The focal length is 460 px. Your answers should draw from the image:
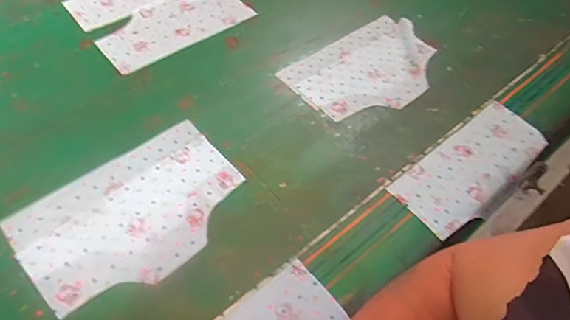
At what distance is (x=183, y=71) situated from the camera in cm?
89.5

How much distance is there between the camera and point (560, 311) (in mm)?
248

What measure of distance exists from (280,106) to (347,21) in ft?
1.201

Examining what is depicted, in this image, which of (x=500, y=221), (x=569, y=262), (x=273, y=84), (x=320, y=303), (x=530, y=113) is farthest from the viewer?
(x=530, y=113)

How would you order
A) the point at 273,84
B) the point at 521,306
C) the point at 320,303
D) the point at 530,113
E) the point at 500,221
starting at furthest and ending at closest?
the point at 530,113 > the point at 273,84 > the point at 500,221 > the point at 320,303 > the point at 521,306

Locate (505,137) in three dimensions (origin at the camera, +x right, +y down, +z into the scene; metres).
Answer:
(0.413, -0.043, 0.865)

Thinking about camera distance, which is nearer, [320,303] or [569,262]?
[569,262]

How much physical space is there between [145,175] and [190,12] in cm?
43.9

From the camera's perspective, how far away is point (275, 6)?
1061 millimetres

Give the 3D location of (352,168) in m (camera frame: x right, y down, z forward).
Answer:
(0.115, 0.013, 0.790)

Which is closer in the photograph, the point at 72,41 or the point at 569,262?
the point at 569,262

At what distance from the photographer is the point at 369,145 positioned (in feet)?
2.699

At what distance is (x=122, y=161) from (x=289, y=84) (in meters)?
0.341

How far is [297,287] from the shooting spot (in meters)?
0.663

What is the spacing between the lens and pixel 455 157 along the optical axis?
823 millimetres

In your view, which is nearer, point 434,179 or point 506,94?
point 434,179

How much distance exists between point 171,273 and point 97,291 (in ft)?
0.327

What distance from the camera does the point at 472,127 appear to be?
869 millimetres

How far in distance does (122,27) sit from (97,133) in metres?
0.287

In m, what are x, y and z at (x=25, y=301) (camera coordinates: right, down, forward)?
(-0.343, 0.187, 0.623)

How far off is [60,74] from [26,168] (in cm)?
22.5

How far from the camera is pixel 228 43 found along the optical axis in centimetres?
96.3

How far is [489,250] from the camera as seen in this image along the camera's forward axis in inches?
15.13
